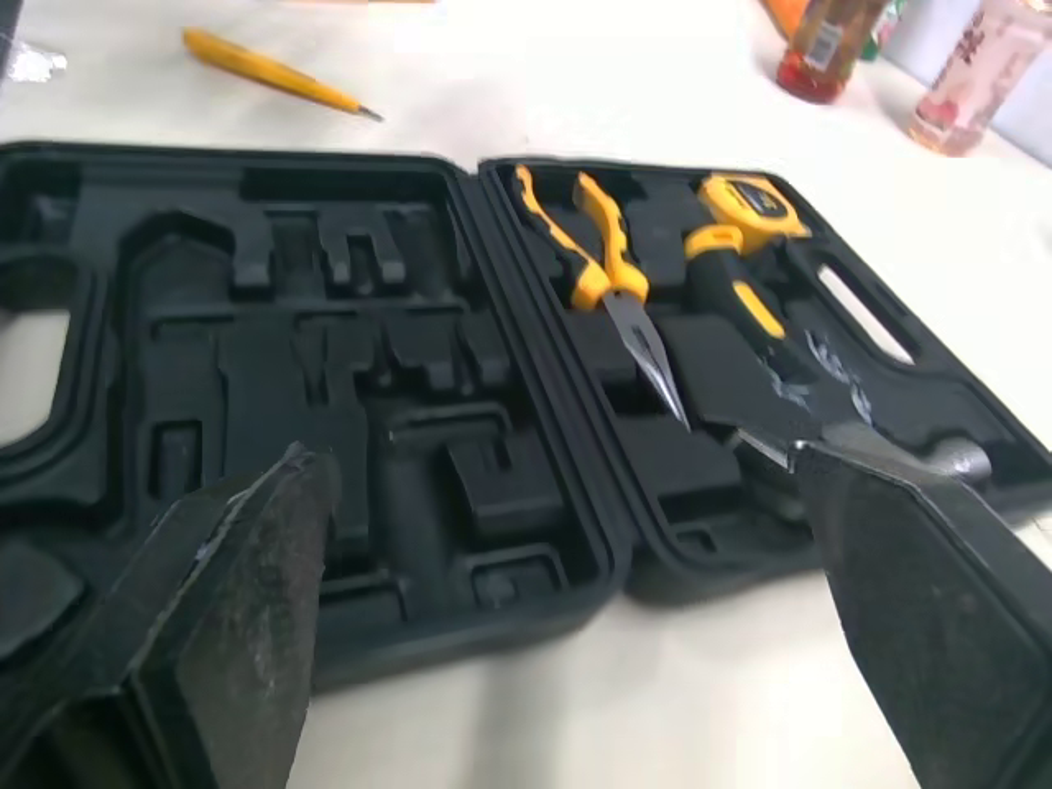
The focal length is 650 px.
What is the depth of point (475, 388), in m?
0.23
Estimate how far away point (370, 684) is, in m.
0.17
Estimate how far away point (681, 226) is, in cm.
32.2
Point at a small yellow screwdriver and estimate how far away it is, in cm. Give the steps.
Location: (209, 48)
Edge pixels: (182, 37), (381, 121)
Size in the image = √((381 - 182)² + (121 - 37)²) = 216 px
True size ≈ 13.5 cm
Distance from the camera = focal length · true size / size in the image = 650 · 13.5 / 216 = 40.6 cm
